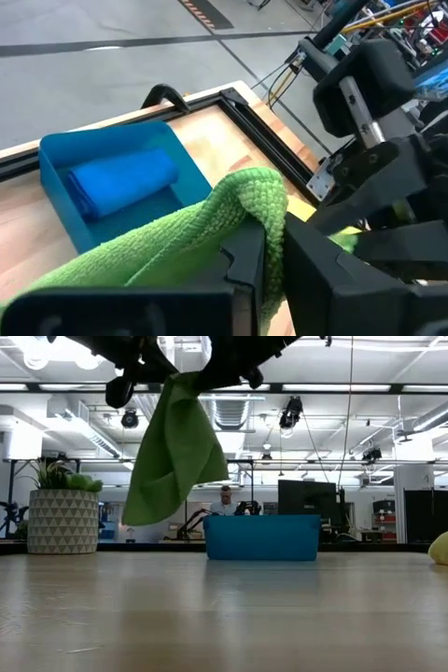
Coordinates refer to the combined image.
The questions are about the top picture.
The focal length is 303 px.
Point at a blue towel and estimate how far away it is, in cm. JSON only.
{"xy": [124, 178], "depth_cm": 40.3}
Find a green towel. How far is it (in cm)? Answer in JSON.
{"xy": [258, 201], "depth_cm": 9.1}
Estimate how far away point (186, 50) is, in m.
2.452
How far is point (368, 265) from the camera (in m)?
0.066
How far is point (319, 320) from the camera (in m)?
0.063
